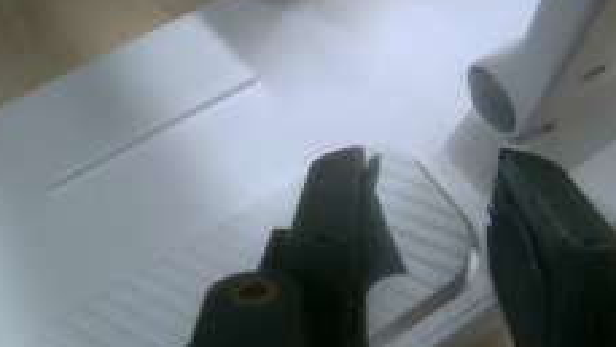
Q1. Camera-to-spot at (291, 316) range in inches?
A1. 2.5 inches

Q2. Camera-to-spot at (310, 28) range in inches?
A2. 6.3 inches

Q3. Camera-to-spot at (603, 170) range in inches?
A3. 4.5 inches

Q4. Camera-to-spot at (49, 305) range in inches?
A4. 5.1 inches

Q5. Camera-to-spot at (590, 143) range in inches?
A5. 4.5 inches

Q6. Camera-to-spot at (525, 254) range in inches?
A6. 3.0 inches

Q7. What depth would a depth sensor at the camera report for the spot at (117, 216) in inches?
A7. 5.4 inches

